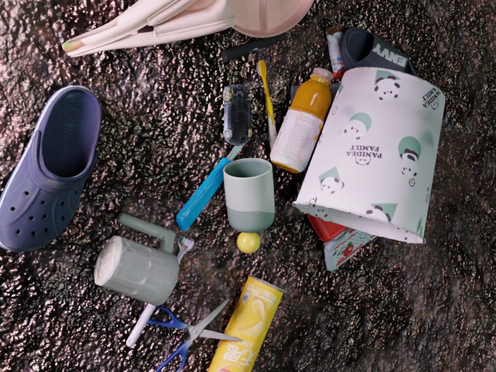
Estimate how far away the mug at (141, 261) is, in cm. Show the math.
Opposite edges: (100, 251), (177, 279)
Physical size across the line of sight: about 12.7 cm
Apparent size = sqrt((177 - 100)^2 + (279 - 251)^2) = 82 px
Focal length: about 670 px
Distance from the camera = focal length * physical size / apparent size = 670 * 12.7 / 82 = 103.8 cm
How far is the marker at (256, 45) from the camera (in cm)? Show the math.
Opposite edges: (221, 57), (286, 33)
Physical size across the line of sight: about 12.1 cm
Apparent size = sqrt((286 - 221)^2 + (57 - 33)^2) = 69 px
Distance from the camera = focal length * physical size / apparent size = 670 * 12.1 / 69 = 117.5 cm
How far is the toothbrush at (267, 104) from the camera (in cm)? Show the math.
Opposite edges: (260, 59), (273, 144)
Physical size across the line of sight: about 15.3 cm
Apparent size = sqrt((273 - 260)^2 + (144 - 59)^2) = 86 px
Distance from the camera = focal length * physical size / apparent size = 670 * 15.3 / 86 = 119.2 cm
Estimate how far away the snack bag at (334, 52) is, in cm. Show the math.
Opposite edges: (334, 26), (337, 79)
Physical size across the line of sight: about 10.1 cm
Apparent size = sqrt((337 - 334)^2 + (79 - 26)^2) = 53 px
Distance from the camera = focal length * physical size / apparent size = 670 * 10.1 / 53 = 127.7 cm
